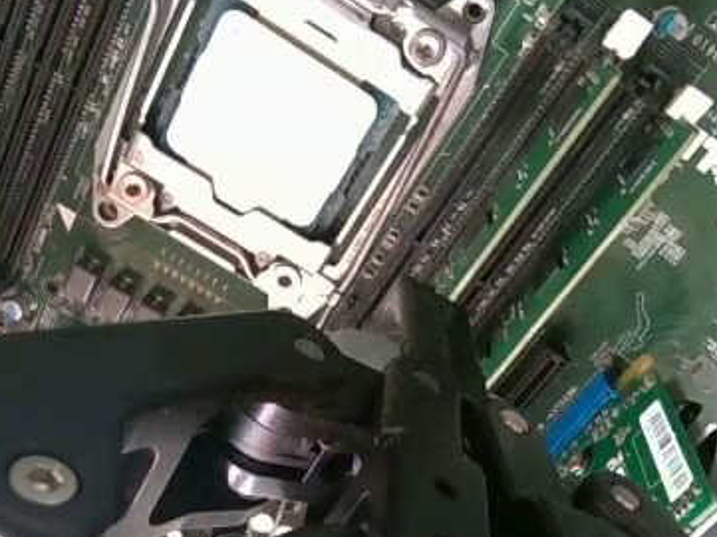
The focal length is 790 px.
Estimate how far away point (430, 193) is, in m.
0.203
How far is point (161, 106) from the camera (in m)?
0.196
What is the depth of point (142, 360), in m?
0.098
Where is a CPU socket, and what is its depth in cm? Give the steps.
Location: (294, 90)
Edges: (136, 48), (424, 167)
Size in pixels = √((424 - 136)² + (167 - 48)²) = 312 px
Real size ≈ 7.6 cm
Distance = focal length · real size / size in pixels = 790 · 7.6 / 312 = 19.2 cm
